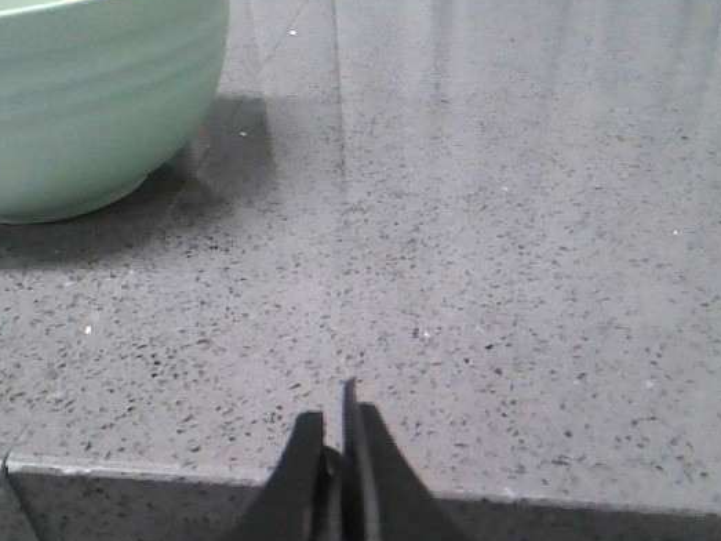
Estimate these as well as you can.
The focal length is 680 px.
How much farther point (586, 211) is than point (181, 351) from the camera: 6.5 cm.
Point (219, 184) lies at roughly 31.7 cm from the camera.
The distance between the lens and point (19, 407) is 19.9 cm.
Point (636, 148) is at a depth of 32.9 cm.
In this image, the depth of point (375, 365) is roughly 20.9 cm.
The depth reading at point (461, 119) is 37.1 cm.
